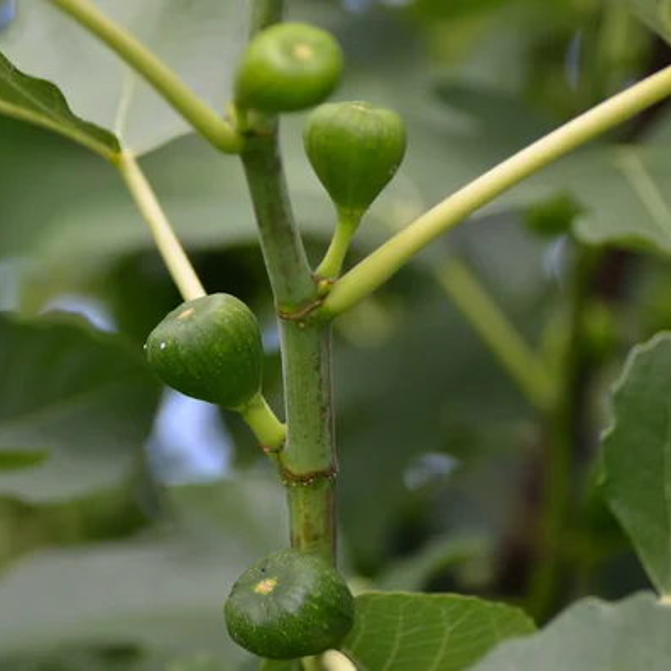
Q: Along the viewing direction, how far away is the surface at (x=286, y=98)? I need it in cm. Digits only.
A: 41.7
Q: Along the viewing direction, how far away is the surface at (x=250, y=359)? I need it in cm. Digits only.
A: 43.1
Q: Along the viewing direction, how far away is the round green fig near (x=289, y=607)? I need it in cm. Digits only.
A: 41.3
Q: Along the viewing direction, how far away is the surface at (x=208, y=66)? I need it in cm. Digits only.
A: 56.7
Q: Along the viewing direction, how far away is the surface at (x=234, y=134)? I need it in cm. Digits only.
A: 44.2
